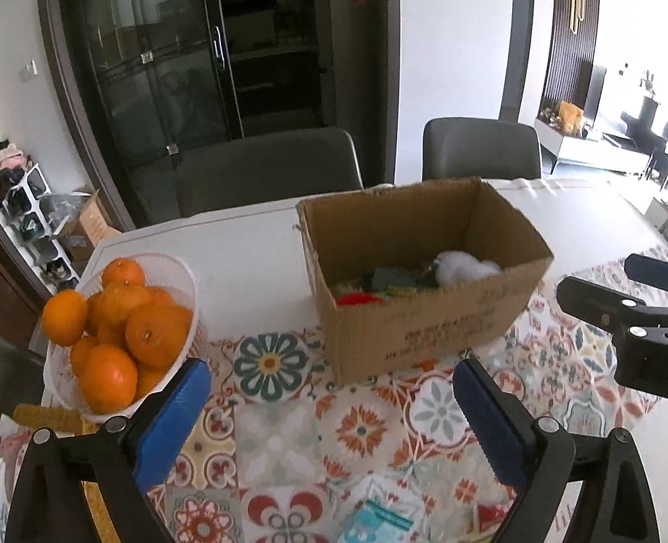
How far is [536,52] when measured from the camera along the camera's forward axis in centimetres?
173.2

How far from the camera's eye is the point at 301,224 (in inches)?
11.57

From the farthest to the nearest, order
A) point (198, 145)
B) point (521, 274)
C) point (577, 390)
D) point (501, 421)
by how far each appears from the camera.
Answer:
point (198, 145) → point (577, 390) → point (521, 274) → point (501, 421)

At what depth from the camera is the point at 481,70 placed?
1.123 meters

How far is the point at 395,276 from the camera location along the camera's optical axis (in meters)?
0.372

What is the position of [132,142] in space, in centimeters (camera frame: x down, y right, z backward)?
(-65.6, -101.5, -119.8)

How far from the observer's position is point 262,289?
43.3 centimetres

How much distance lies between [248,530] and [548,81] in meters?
3.175

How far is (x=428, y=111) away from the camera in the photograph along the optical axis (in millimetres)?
1277

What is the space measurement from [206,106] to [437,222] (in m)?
1.284

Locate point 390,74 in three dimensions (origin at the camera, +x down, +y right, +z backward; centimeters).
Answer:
(-85.7, 25.0, -112.2)

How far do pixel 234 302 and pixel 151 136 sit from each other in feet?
4.286

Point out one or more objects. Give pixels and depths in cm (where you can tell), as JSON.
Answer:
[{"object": "open cardboard box", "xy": [435, 331], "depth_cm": 27.9}, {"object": "red pom-pom toy", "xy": [360, 299]}, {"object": "light blue tissue pack", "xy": [375, 532], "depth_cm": 19.8}, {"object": "white plush rabbit", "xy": [465, 267], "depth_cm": 31.2}]

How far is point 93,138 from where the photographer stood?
3.522 feet

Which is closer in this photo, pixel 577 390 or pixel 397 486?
pixel 397 486

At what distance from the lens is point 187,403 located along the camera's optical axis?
91mm

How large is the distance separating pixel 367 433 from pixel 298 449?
0.075 m

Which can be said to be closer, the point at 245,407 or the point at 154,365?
the point at 154,365
